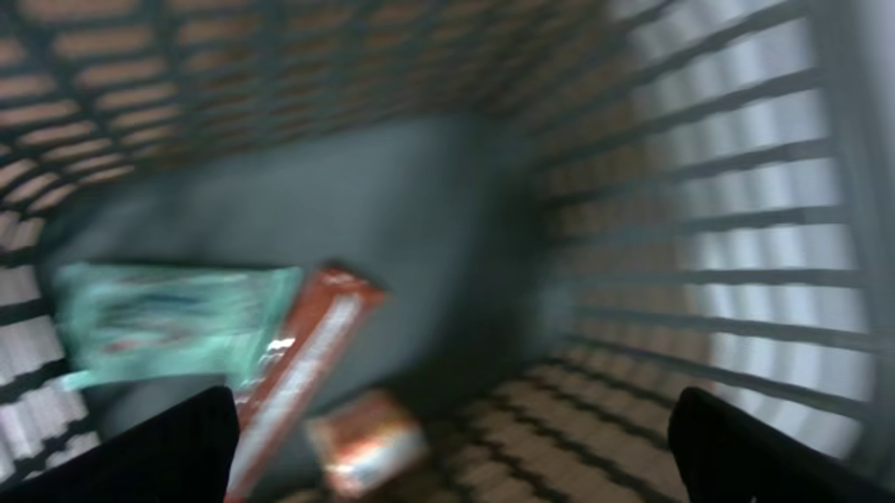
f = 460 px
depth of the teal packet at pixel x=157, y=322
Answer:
Roughly 29.9 centimetres from the viewpoint.
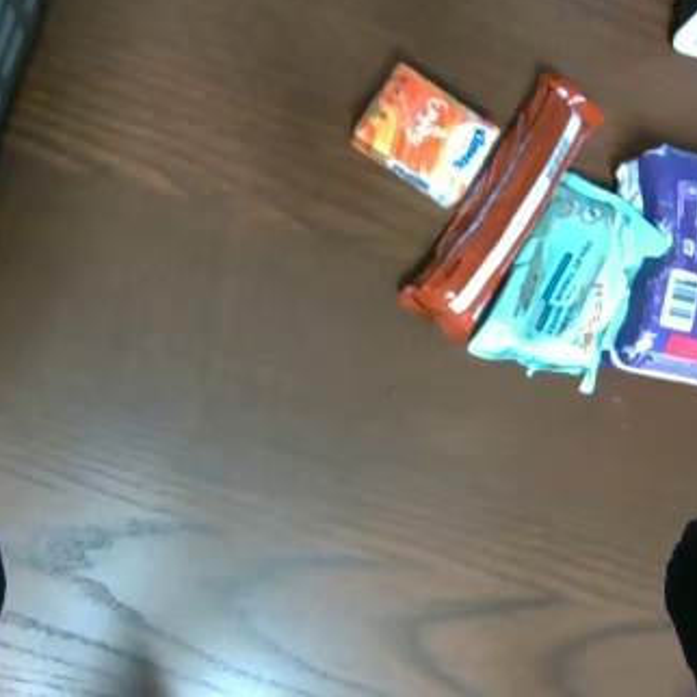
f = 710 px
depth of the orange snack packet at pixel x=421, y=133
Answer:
Roughly 41.3 centimetres from the viewpoint.
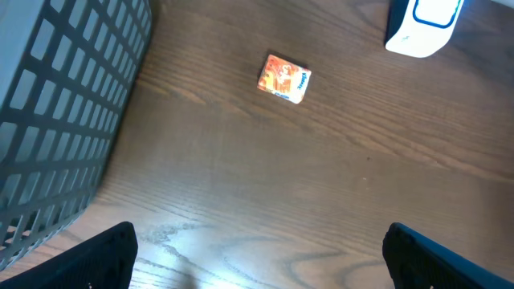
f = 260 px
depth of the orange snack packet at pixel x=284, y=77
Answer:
Roughly 41.6 centimetres from the viewpoint.
